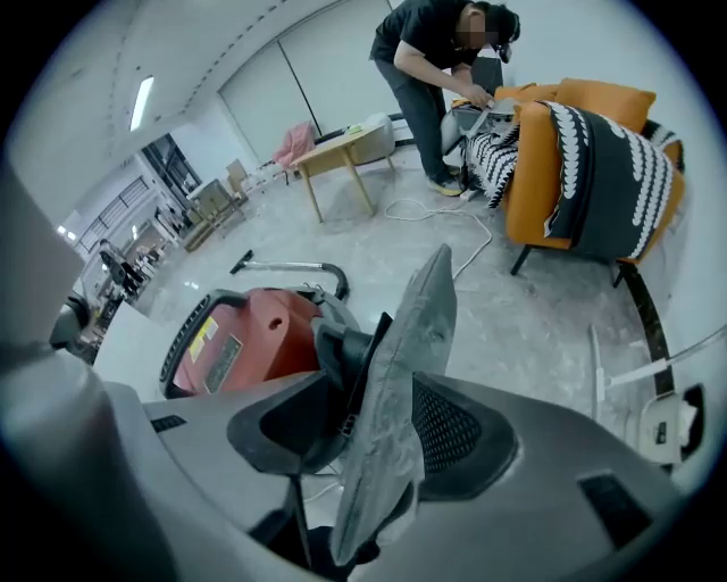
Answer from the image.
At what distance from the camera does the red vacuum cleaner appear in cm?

The distance from the camera to the red vacuum cleaner is 14.4 cm.

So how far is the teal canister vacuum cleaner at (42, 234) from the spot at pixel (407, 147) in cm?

I don't see the teal canister vacuum cleaner anywhere in the frame.

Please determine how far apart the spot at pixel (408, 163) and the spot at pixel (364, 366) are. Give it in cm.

The distance separating the spot at pixel (408, 163) and the spot at pixel (364, 366) is roughly 205.1 cm.

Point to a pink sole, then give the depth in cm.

I can't spot any pink sole.

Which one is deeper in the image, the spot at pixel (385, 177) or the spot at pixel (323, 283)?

Out of the spot at pixel (323, 283) and the spot at pixel (385, 177), the one further from the camera is the spot at pixel (385, 177).

